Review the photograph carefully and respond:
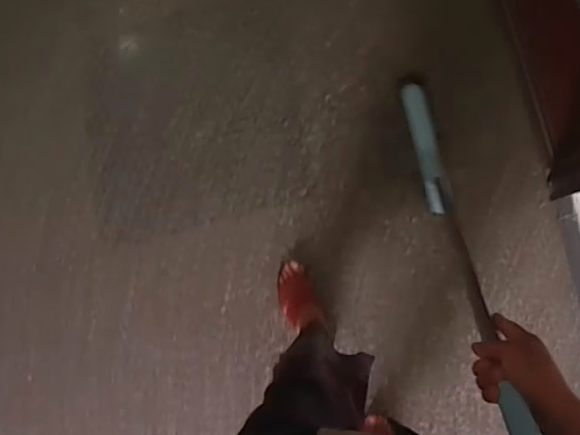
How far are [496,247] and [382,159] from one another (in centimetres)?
36.9

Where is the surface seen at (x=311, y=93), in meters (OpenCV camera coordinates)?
(0.048, -0.320, 1.376)

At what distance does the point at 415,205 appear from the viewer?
130.2cm

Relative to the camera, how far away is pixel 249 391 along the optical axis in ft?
4.292

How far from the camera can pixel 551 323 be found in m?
1.255

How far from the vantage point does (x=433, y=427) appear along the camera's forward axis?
4.108 feet

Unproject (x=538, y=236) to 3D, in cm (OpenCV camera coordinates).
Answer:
(63.5, 5.0, 127.5)

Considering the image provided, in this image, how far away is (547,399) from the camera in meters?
0.451

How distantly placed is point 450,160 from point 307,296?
0.501 meters

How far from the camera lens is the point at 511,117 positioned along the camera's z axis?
1313 millimetres

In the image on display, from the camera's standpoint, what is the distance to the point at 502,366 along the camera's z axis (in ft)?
1.595

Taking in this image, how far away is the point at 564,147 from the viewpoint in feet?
4.057

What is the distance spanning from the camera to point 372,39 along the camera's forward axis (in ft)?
4.576

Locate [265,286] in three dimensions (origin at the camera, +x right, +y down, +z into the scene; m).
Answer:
(-0.064, 0.167, 1.321)
